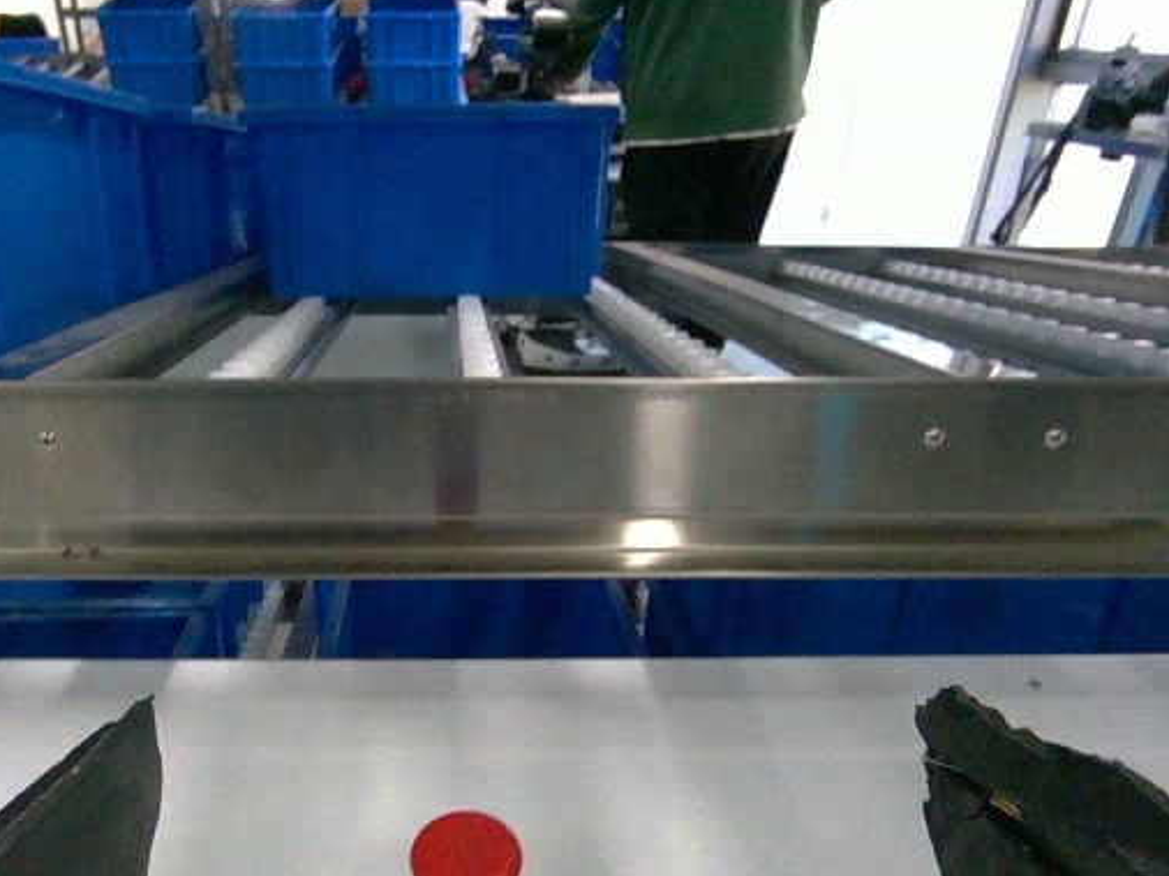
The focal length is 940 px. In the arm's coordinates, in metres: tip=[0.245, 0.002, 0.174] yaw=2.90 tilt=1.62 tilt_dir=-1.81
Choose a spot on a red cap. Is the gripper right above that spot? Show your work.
Red cap: at (465, 854)
Where the gripper would land: below the image
Error right in the image ≈ -0.003 m
Error up in the image ≈ 0.155 m
Image right, in the arm's axes = (cos(yaw), sin(yaw)) = (cos(2.90), sin(2.90)) = (-0.971, 0.239)
Image up, in the arm's axes = (-sin(yaw), cos(yaw)) = (-0.239, -0.971)
Move = error right * image right + error up * image up = -0.003 * (-0.971, 0.239) + 0.155 * (-0.239, -0.971) = (-0.034, -0.151) m
Goal = tip + move = (0.245, 0.002) + (-0.034, -0.151) = (0.211, -0.149) m
Length of the move = sqrt((-0.034)^2 + (-0.151)^2) = 0.155 m
Lined up (within 0.02 m)? 0.155 >= 0.02, so no
